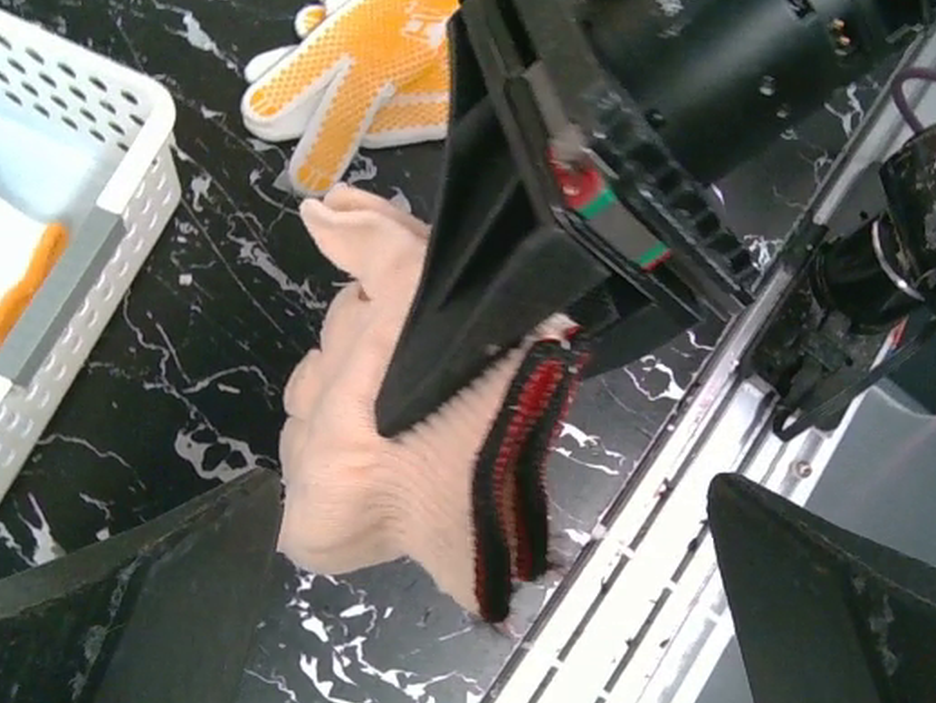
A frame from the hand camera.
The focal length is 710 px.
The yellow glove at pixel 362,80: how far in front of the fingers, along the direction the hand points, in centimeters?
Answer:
31.5
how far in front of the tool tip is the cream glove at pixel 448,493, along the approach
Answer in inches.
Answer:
0.6
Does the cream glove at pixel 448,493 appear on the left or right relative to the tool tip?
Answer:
left
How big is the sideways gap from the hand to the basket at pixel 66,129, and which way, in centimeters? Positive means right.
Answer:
-22.7
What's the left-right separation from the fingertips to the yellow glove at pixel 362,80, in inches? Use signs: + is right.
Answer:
-3.1
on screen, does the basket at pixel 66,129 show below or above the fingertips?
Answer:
above
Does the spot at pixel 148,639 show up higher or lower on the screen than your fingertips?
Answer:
lower
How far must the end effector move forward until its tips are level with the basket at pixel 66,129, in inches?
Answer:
10.2
